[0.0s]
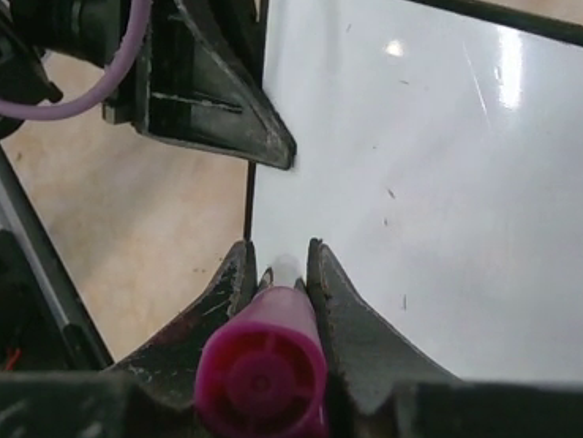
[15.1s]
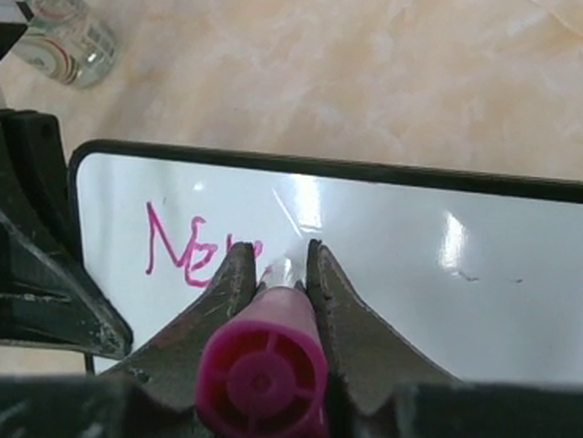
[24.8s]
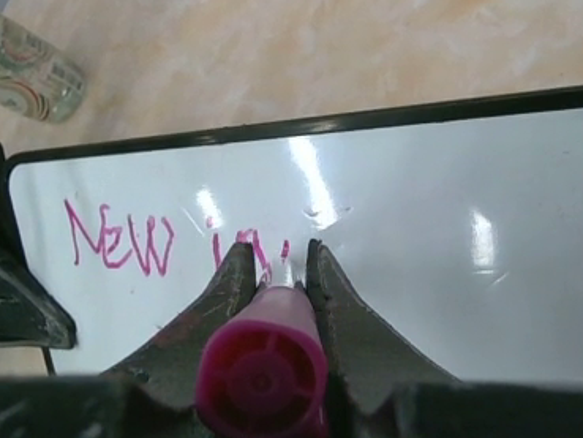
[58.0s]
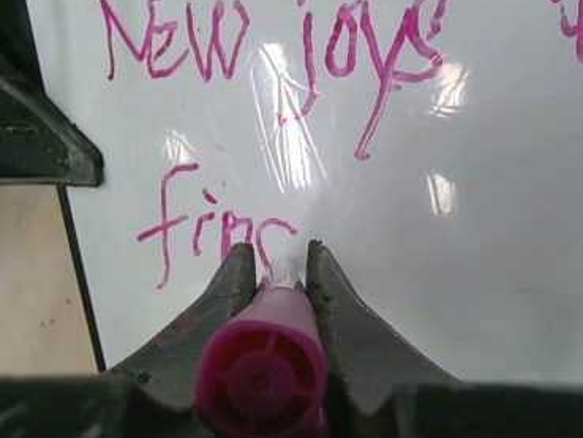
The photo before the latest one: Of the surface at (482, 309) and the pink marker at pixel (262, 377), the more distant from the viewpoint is the surface at (482, 309).
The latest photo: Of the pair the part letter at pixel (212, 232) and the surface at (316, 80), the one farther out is the part letter at pixel (212, 232).
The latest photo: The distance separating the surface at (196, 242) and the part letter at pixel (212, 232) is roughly 11 mm.
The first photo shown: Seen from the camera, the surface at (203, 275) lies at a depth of 442 mm.
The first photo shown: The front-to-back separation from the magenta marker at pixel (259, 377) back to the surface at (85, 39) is 259 mm.
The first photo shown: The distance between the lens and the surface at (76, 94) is 619 mm.
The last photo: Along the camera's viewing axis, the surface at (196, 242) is 246 mm out.
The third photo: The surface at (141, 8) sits 543 mm from the camera.
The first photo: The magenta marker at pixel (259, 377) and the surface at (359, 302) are 37 mm apart.
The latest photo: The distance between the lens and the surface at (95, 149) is 255 mm.
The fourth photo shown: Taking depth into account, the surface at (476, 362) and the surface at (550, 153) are 73 mm apart.
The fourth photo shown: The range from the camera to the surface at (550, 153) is 166 mm.
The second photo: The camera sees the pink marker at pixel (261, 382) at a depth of 74 mm.
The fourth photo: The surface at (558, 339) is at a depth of 184 mm.
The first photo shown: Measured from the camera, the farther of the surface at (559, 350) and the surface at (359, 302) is the surface at (559, 350).
